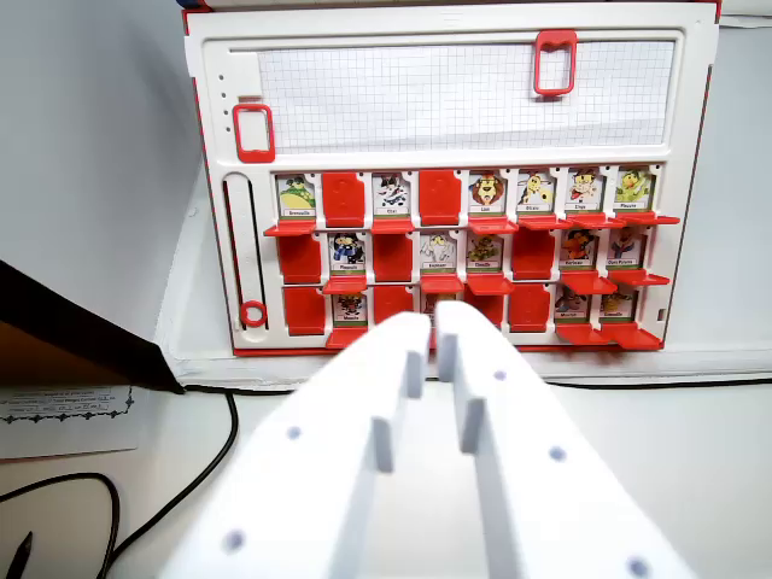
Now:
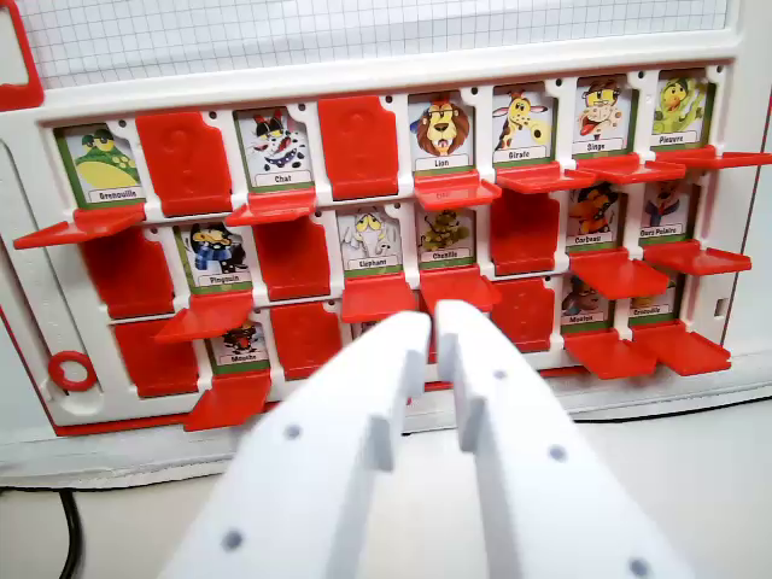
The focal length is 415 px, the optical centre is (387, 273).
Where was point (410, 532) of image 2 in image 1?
[447, 434]
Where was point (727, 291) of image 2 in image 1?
[666, 304]
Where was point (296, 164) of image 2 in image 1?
[400, 203]
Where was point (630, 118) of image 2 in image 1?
[602, 192]
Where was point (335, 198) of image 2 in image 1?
[422, 224]
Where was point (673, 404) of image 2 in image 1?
[630, 379]
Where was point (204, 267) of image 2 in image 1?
[338, 258]
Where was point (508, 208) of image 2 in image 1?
[523, 238]
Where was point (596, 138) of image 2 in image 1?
[580, 201]
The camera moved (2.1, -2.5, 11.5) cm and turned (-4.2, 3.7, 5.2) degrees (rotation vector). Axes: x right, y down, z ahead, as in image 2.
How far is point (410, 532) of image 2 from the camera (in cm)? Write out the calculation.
In image 1: (447, 434)
Lens distortion: small
Corrected for the turn = (447, 434) rotated by (4.2, -3.7, -5.2) degrees = (431, 394)
Parallax in y = 394 − 532 = -138 px
Pixels from centre = 394 − 273 = 121 px
Depth = (focal length × move down − pixels from centre × move ahead) / parallax = (415 × (-2.5) − 121 × 11.5) / (-138) = (-1037.5 − 1391.5) / (-138) = -2429 / (-138) = 17.6 cm
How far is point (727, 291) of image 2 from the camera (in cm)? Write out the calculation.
In image 1: (666, 304)
Lens distortion: small
Corrected for the turn = (666, 304) rotated by (4.2, -3.7, -5.2) degrees = (629, 250)
Parallax in x = 629 − 727 = -98 px
Pixels from centre = 629 − 387 = 242 px
Depth = (focal length × move right − pixels from centre × move ahead) / parallax = (415 × 2.1 − 242 × 11.5) / (-98) = (871.5 − 2783) / (-98) = -1911.5 / (-98) = 19.5 cm
